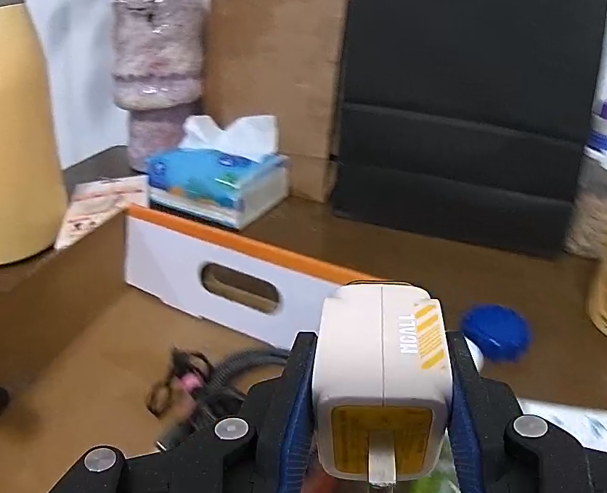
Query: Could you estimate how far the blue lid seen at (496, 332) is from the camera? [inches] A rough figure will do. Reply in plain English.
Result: The distance from the camera to the blue lid seen at (496, 332) is 12 in.
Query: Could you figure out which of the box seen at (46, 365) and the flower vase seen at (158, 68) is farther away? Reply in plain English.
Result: In this photo, of the box seen at (46, 365) and the flower vase seen at (158, 68), the more distant one is the flower vase.
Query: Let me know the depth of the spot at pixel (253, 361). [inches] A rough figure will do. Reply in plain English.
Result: The spot at pixel (253, 361) appears at a camera distance of 11 in.
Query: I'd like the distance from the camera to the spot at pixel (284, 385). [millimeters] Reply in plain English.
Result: The camera sees the spot at pixel (284, 385) at a depth of 94 mm.
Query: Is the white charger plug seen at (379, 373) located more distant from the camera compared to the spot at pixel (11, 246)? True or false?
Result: False.
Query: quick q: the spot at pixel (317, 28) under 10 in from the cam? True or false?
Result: False.
